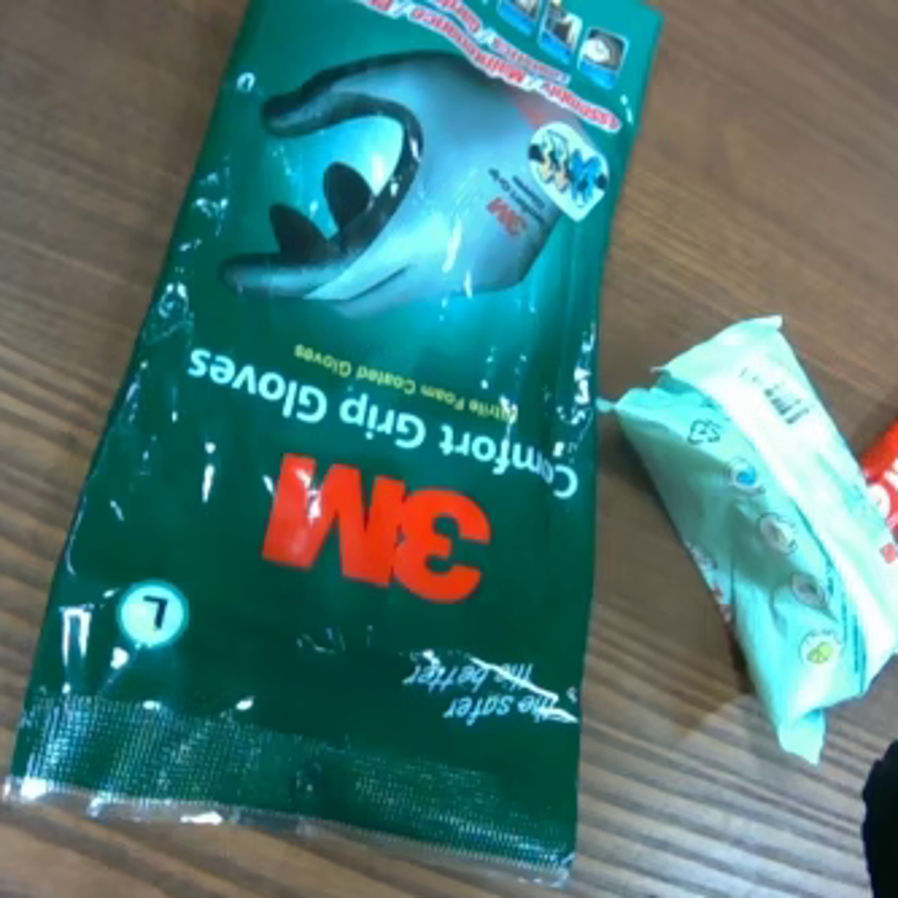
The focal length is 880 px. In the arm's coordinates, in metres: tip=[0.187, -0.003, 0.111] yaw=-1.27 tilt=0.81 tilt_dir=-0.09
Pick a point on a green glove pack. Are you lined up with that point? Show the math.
Green glove pack: at (311, 662)
Where the gripper would land if lowered straight down: (213, 761)
Error right in the image ~ 0.022 m
Error up in the image ~ 0.023 m
Image right, in the arm's axes = (cos(yaw), sin(yaw)) = (cos(-1.27), sin(-1.27)) = (0.296, -0.955)
Image up, in the arm's axes = (-sin(yaw), cos(yaw)) = (0.955, 0.296)
Move = error right * image right + error up * image up = 0.022 * (0.296, -0.955) + 0.023 * (0.955, 0.296) = (0.028, -0.014) m
New position = tip + move = (0.187, -0.003) + (0.028, -0.014) = (0.215, -0.017) m
Length of the move = sqrt(0.028**2 + (-0.014)**2) = 0.031 m
Lined up (within 0.02 m)? 0.031 >= 0.02, so no
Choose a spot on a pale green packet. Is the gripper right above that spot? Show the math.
Pale green packet: at (729, 430)
Where the gripper would land if lowered straight down: (213, 761)
Error right in the image ~ 0.139 m
Error up in the image ~ 0.092 m
Image right, in the arm's axes = (cos(yaw), sin(yaw)) = (cos(-1.27), sin(-1.27)) = (0.296, -0.955)
Image up, in the arm's axes = (-sin(yaw), cos(yaw)) = (0.955, 0.296)
Move = error right * image right + error up * image up = 0.139 * (0.296, -0.955) + 0.092 * (0.955, 0.296) = (0.129, -0.106) m
New position = tip + move = (0.187, -0.003) + (0.129, -0.106) = (0.316, -0.109) m
Length of the move = sqrt(0.129**2 + (-0.106)**2) = 0.167 m
Lined up (within 0.02 m)? 0.167 >= 0.02, so no
